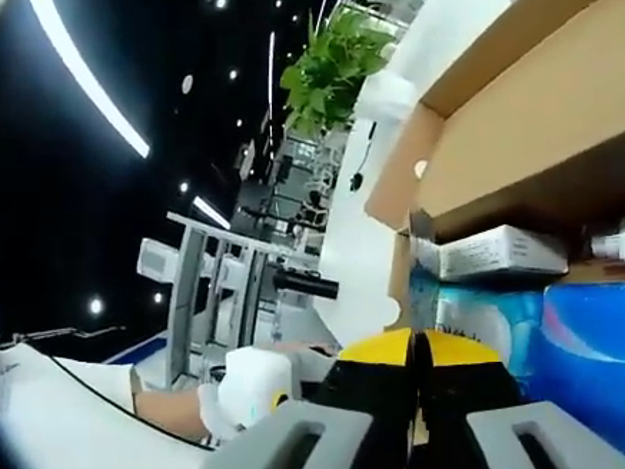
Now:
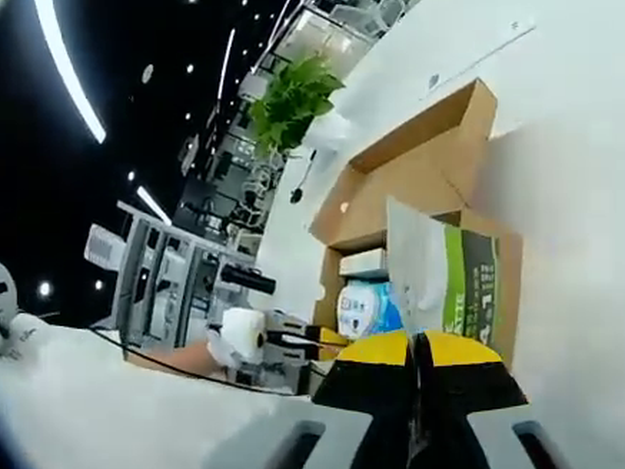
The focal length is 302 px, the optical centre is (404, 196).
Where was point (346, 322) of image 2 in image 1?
hidden
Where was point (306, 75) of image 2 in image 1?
[348, 28]
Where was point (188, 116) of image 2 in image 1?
[239, 123]
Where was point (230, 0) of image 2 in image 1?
[263, 3]
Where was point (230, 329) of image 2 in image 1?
[231, 387]
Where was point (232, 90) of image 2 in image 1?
[282, 95]
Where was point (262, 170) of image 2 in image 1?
[324, 169]
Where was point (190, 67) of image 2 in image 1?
[233, 74]
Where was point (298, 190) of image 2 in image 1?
[357, 176]
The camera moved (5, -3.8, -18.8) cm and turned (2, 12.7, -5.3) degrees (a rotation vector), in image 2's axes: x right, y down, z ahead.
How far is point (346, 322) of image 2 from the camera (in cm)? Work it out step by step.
Same point in image 1: hidden, so can't triangulate
Estimated depth: about 38.2 cm
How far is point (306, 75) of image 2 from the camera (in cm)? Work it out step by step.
Same point in image 1: (348, 28)
Lens distortion: too large to triangulate
Estimated depth: about 79.2 cm
